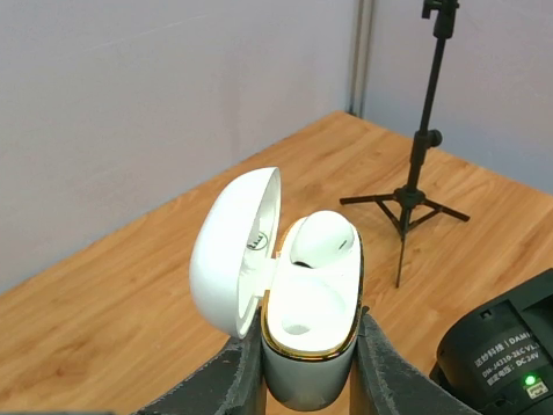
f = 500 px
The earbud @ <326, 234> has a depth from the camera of 13.1 cm.
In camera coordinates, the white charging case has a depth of 11.8 cm.
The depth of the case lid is 10.2 cm.
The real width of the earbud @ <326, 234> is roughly 1.4 cm.
